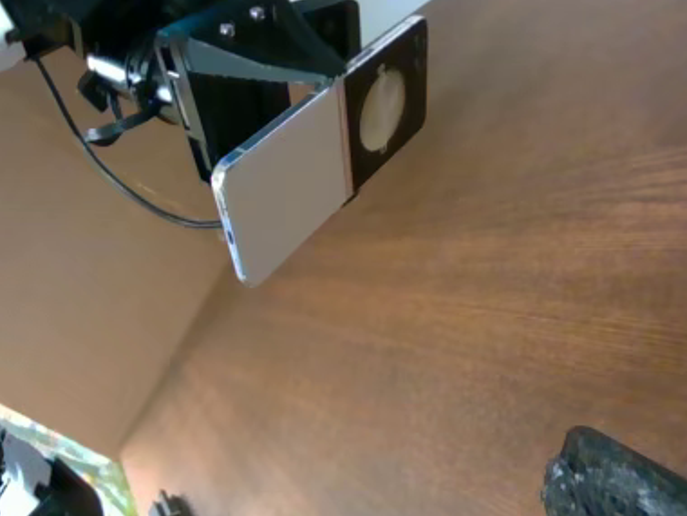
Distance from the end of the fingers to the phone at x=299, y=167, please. 191 mm
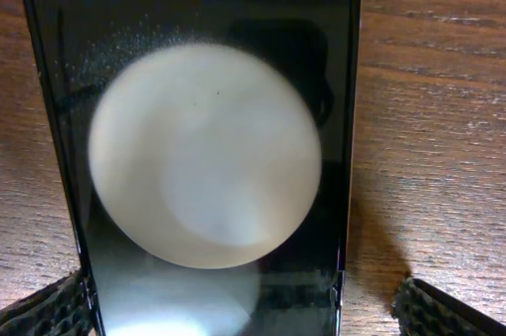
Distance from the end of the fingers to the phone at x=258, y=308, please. 5 mm
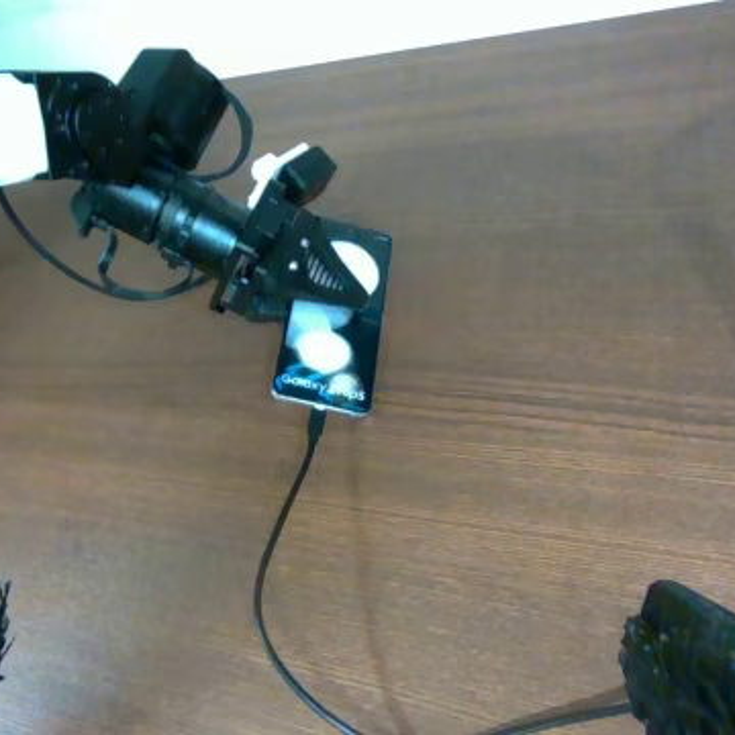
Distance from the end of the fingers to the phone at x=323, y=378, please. 388 mm
